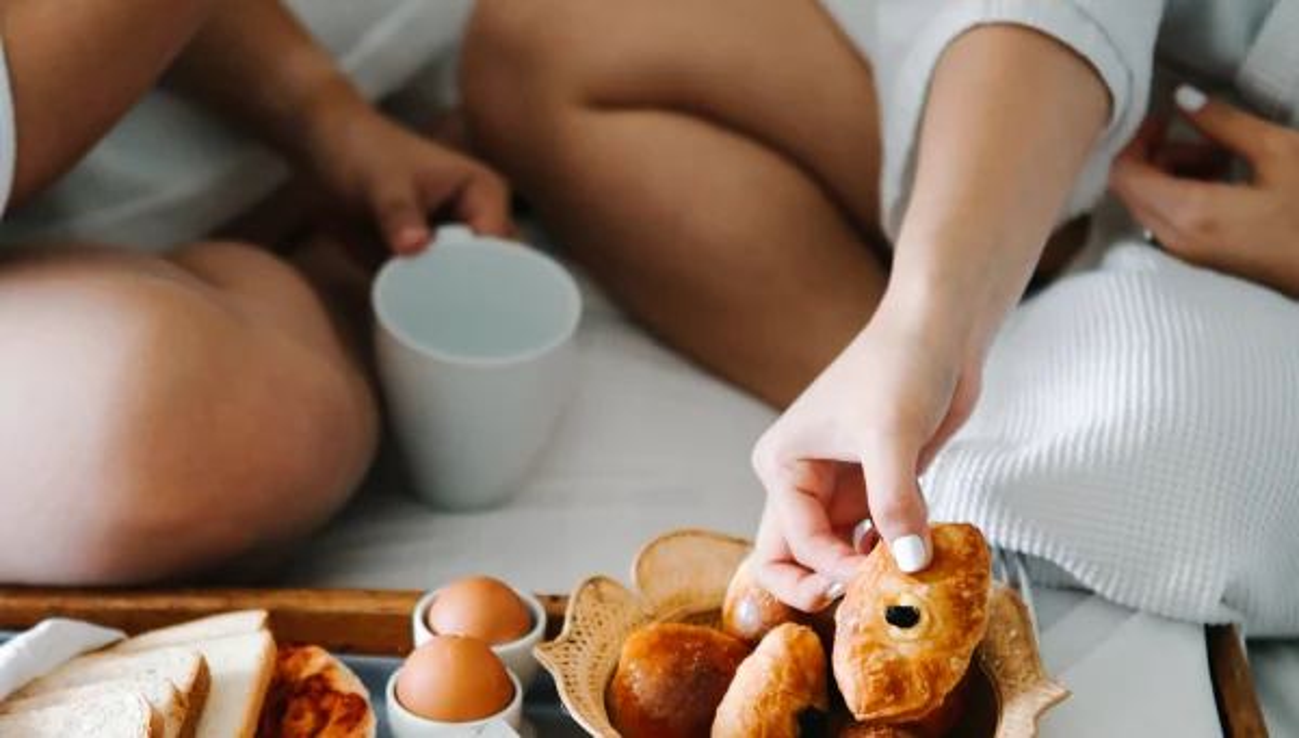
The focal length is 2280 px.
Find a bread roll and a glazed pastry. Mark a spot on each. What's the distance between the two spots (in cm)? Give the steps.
Bread roll: pixel (765, 611), depth ~ 89.2 cm
Glazed pastry: pixel (912, 628), depth ~ 81.9 cm
Offset across the image ~ 4.9 cm
Depth offset = 89.2 - 81.9 = 7.3 cm
Distance = sqrt(offset across the image**2 + depth offset**2) = sqrt(4.9**2 + 7.3**2) = 8.8 cm
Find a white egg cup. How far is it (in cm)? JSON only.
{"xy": [505, 650], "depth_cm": 92.1}
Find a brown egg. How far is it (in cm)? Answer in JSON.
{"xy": [453, 680], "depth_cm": 88.0}
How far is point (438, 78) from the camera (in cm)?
138.3
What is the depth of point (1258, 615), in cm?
97.7
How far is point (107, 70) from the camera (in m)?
1.015
